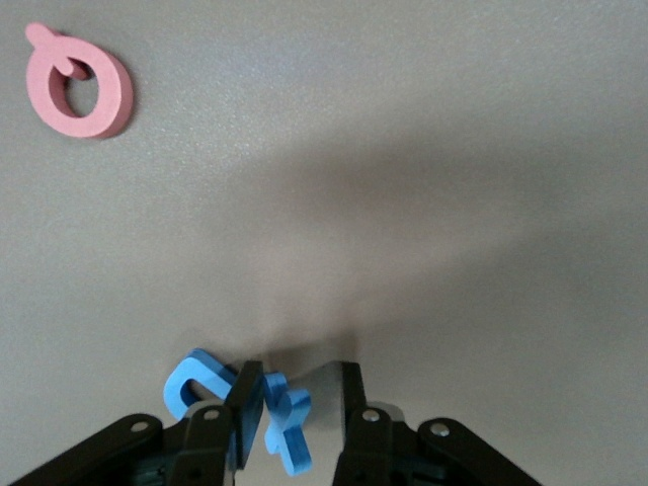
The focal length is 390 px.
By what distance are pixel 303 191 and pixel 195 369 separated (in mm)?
83

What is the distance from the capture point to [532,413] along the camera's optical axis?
16.2 centimetres

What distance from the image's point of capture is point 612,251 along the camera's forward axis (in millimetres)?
145

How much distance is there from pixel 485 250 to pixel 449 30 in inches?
3.05

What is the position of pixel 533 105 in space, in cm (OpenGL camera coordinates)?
(7.1, 4.9, -13.4)

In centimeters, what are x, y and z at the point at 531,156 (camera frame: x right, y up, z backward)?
(7.2, 3.2, -13.8)

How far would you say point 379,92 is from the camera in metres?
0.135

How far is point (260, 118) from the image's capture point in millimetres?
139

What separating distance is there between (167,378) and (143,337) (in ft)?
0.067

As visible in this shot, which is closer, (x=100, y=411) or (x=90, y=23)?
(x=90, y=23)

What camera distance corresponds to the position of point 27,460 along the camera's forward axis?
17.9 centimetres

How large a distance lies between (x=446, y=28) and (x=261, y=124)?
0.070m

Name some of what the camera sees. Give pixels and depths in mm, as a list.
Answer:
- blue X-like letter (286,430): 148 mm

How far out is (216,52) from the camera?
134mm

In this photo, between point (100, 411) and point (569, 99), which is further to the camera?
point (100, 411)

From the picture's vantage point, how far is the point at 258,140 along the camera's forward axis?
0.141 m

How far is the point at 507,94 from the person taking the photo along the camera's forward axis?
13.4cm
